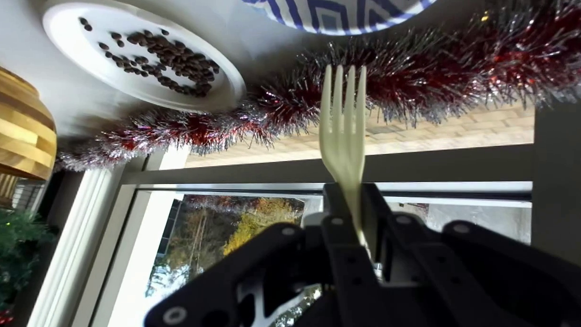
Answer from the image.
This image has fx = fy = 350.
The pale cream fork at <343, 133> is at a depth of 17cm.
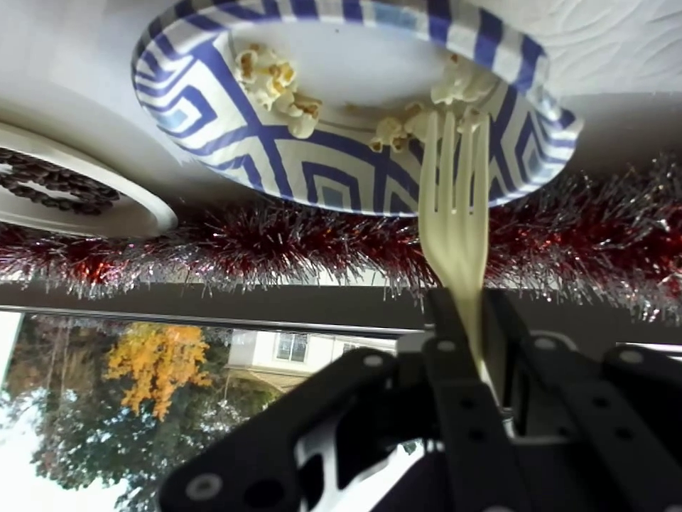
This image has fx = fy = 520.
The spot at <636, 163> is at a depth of 24cm.
